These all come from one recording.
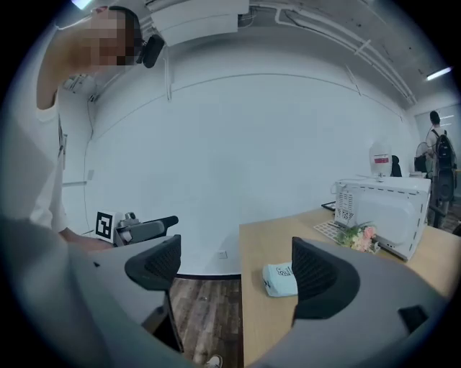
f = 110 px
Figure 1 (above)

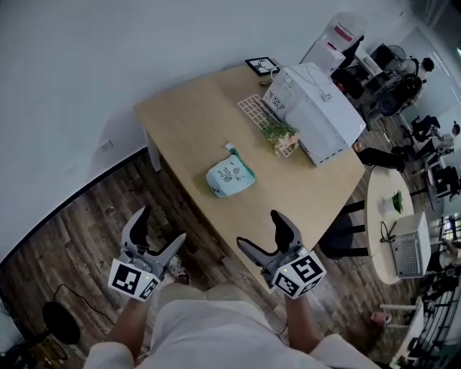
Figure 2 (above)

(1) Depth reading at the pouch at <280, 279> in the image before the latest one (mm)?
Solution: 241 mm
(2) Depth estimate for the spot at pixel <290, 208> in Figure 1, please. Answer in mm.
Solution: 898 mm
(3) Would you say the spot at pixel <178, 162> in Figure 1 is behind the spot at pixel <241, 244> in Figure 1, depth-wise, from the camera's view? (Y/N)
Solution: Y
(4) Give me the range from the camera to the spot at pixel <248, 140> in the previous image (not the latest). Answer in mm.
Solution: 877 mm
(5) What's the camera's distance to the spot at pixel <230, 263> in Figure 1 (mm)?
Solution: 974 mm
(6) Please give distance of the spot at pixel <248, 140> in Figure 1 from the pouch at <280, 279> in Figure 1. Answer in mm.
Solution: 913 mm
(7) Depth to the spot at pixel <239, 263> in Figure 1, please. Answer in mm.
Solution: 969 mm
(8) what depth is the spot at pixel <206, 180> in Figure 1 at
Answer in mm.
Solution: 920 mm
